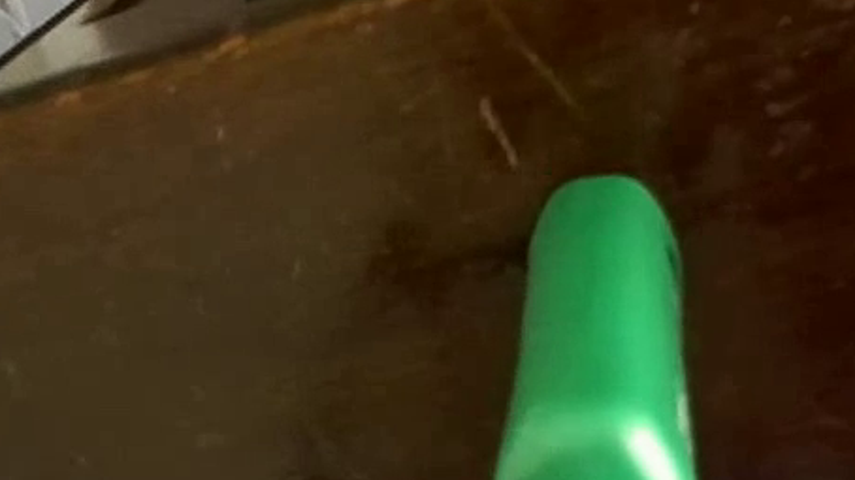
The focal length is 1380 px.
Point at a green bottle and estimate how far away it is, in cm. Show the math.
Location: (599, 456)
Endpoints: (501, 448), (690, 448)
Span in the image = 690 - 501 = 189 px
Real span ≈ 2.4 cm
Depth = focal length × real span / span in the image = 1380 × 2.4 / 189 = 17.5 cm
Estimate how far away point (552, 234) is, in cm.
22.4
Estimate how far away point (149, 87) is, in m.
0.242
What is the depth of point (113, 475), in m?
0.287
